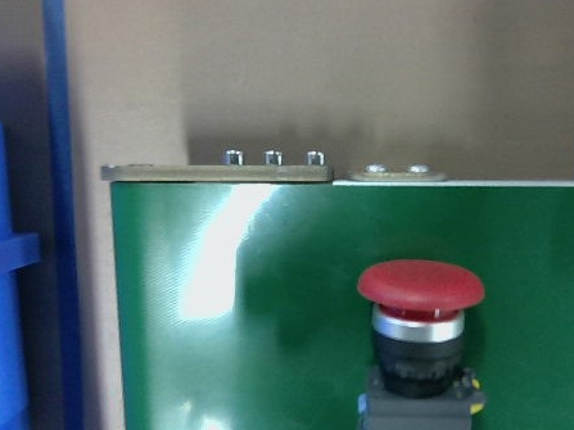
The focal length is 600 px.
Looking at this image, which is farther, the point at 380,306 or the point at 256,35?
the point at 256,35

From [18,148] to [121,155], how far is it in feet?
0.158

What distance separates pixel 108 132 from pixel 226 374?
0.426 feet

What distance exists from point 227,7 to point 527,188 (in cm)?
15.4

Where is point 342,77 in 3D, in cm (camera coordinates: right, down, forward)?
(2.5, -6.2, 26.8)

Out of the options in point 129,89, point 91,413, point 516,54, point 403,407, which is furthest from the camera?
point 91,413

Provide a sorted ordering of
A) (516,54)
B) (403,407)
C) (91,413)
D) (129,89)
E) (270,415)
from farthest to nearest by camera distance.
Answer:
(91,413) > (129,89) > (516,54) > (270,415) > (403,407)

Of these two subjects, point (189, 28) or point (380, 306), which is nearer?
point (380, 306)

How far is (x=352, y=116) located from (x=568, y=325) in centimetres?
12.8

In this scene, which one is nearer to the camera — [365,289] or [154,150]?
[365,289]

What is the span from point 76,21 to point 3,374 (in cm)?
16.2

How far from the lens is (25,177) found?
29.0 cm

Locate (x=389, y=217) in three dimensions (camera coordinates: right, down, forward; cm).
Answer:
(3.6, 0.1, 20.6)

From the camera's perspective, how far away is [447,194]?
202mm

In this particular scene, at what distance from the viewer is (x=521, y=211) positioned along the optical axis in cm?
20.0

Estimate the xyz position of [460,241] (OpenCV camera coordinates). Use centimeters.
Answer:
(6.1, 0.9, 20.4)

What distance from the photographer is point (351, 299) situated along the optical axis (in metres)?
0.210

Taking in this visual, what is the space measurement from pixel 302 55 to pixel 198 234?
103mm

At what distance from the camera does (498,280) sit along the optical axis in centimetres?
20.4

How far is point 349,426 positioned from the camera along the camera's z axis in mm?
215

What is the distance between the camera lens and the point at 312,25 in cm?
26.7

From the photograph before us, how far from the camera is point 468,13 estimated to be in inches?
10.20

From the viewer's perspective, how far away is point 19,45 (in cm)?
28.3
